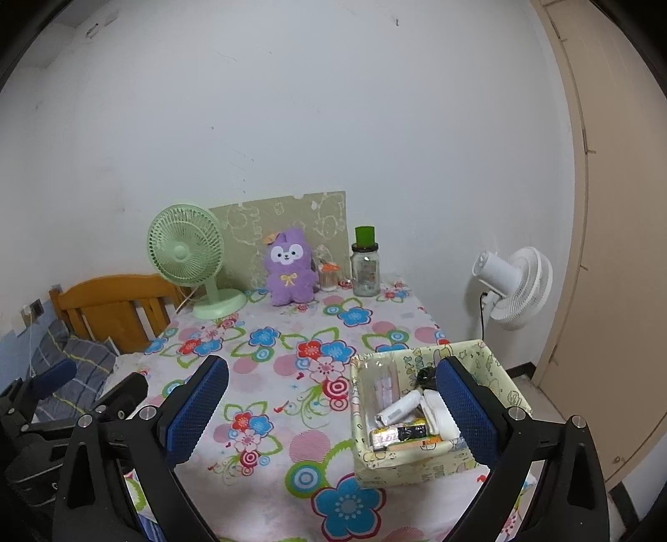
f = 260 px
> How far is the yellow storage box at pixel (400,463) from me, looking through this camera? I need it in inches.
7.2 inches from the camera.
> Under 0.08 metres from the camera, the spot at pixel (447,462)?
No
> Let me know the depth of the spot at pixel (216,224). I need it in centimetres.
I'd say 55.6 centimetres.
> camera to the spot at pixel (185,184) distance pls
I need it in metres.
The camera is 0.680 metres from the spot at pixel (185,184).
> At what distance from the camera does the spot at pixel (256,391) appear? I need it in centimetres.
The spot at pixel (256,391) sits about 40.8 centimetres away.
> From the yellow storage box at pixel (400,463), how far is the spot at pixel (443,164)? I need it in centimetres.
Around 81.4 centimetres.
